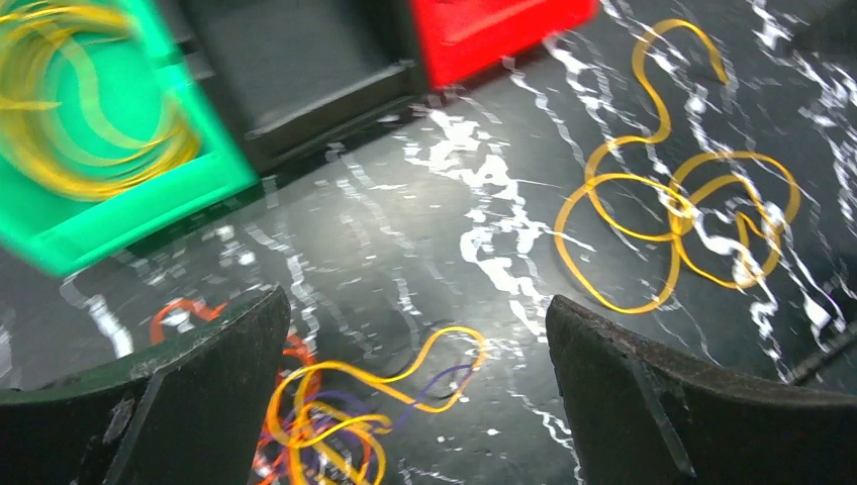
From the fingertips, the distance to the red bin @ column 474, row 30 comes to 0.182 meters.
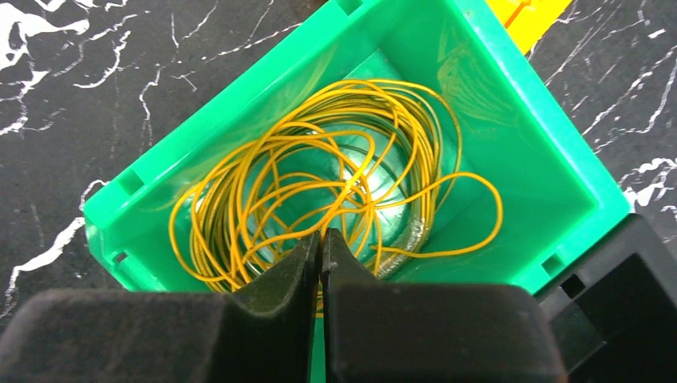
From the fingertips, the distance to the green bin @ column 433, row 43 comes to 0.091 meters.
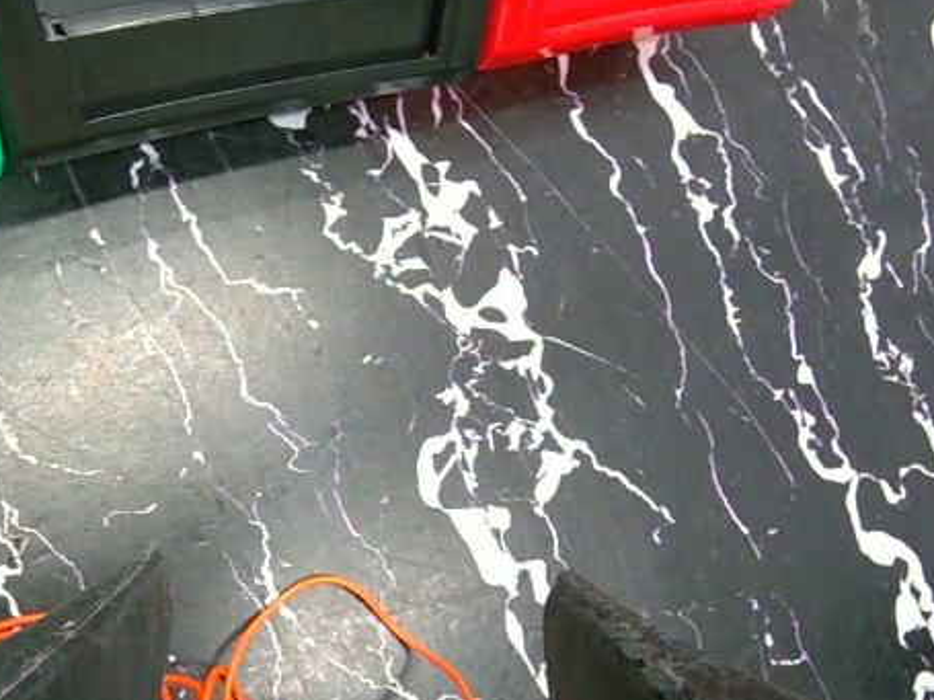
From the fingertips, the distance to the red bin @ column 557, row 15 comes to 0.168 meters.
